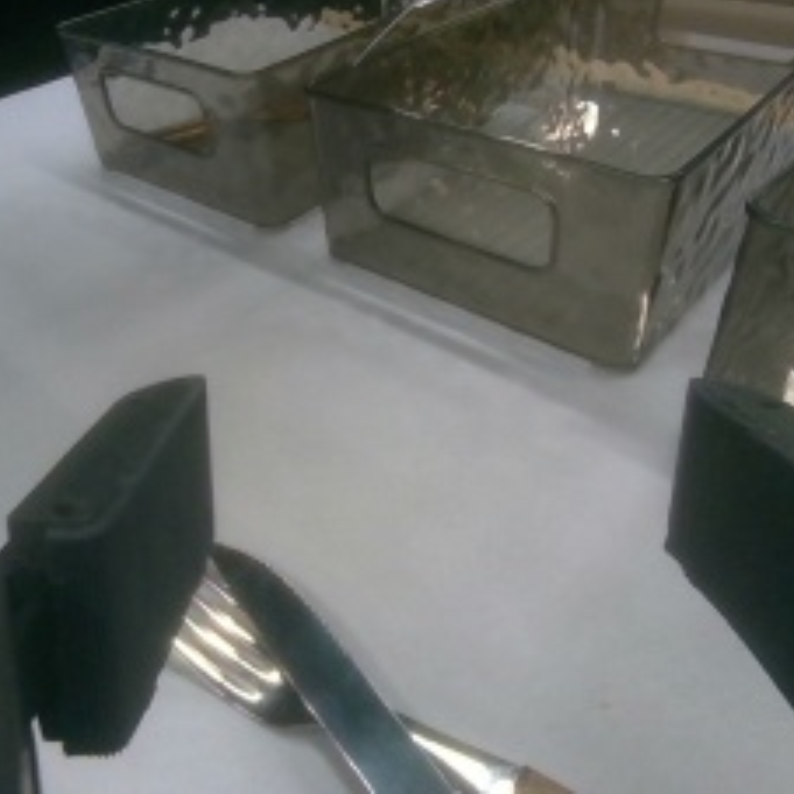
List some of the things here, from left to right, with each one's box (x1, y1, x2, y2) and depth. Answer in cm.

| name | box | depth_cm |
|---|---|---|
| metal fork | [175, 563, 570, 794] | 20.0 |
| metal butter knife | [213, 546, 451, 794] | 17.9 |

